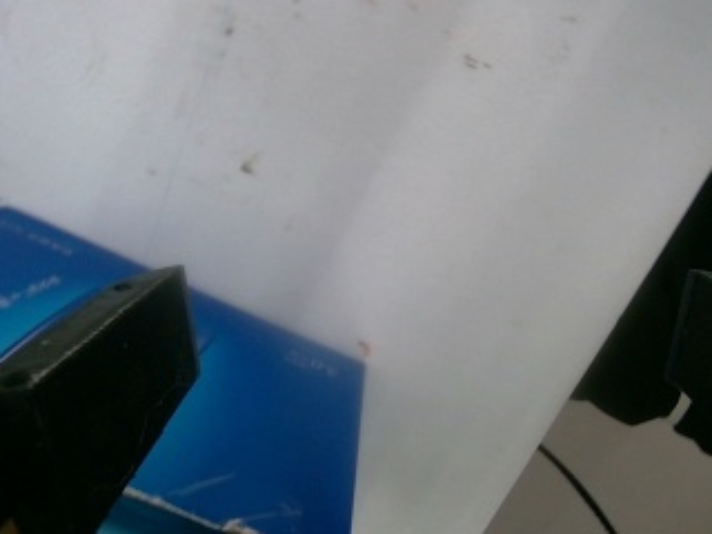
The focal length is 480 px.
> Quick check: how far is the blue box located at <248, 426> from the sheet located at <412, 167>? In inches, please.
6.7 in
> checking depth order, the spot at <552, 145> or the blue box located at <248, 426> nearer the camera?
the blue box located at <248, 426>
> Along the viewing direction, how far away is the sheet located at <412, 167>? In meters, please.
0.290 m
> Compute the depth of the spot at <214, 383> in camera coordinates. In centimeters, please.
23.4 cm
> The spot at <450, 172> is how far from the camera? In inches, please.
11.4 in
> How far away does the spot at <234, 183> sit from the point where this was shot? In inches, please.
11.7 in
